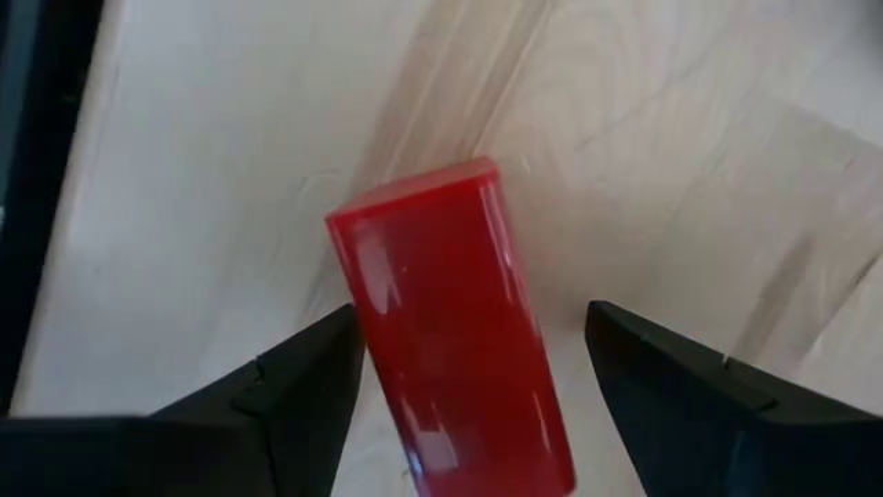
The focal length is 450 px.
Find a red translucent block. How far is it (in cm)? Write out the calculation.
Position in the image: (421, 234)
Edge pixels: (376, 365), (535, 323)
Apparent span = √((535 − 376)² + (365 − 323)²) = 164 px
Physical span ≈ 2.7 cm
Distance from the camera = focal length × physical span ÷ apparent span = 450 × 2.7 ÷ 164 = 7.4 cm
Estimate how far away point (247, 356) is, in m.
0.122
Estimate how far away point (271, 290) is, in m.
0.117
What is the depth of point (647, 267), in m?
0.109
